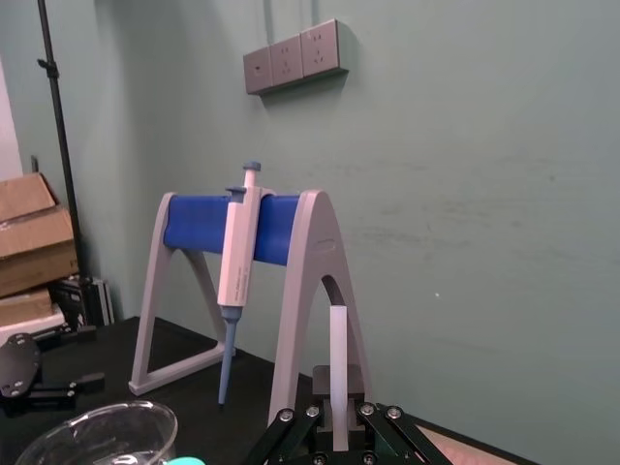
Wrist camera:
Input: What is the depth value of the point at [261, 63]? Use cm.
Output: about 83.7 cm
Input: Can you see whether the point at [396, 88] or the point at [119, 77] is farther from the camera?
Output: the point at [119, 77]
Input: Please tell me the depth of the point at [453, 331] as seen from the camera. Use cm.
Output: about 69.6 cm
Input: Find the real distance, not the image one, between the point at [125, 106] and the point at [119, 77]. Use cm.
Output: about 10.0 cm
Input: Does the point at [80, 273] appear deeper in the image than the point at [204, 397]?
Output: yes
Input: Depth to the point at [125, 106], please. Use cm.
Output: about 131.6 cm
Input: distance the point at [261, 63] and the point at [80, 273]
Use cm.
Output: about 77.8 cm
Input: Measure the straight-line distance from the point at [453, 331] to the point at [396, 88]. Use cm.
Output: about 45.6 cm
